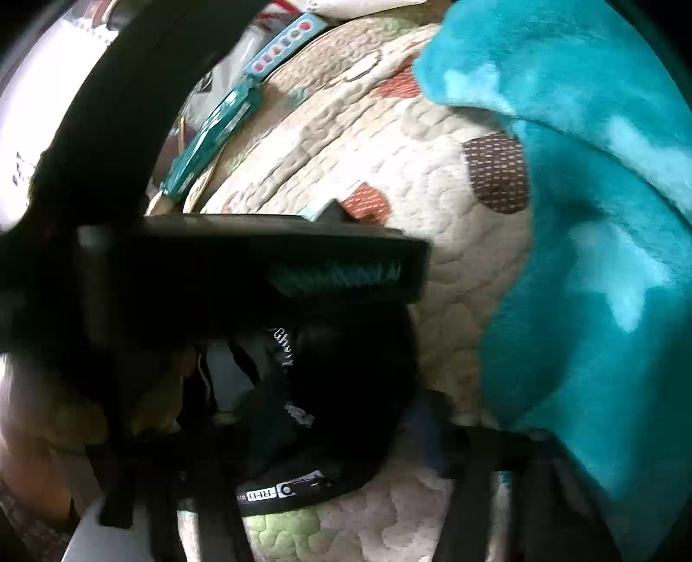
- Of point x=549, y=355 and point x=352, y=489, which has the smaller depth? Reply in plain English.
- Point x=549, y=355 is nearer.
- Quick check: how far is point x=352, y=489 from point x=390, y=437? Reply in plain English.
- They're about 1.3 in apart.
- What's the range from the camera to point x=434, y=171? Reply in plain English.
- Roughly 6.1 in.
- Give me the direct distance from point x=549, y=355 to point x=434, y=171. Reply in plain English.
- 5.2 in
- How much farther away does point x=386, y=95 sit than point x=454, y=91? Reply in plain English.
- Depth difference is 4.2 in.
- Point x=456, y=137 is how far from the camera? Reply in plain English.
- 6.0 in.
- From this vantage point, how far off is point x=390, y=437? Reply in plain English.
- 4.2 in from the camera.
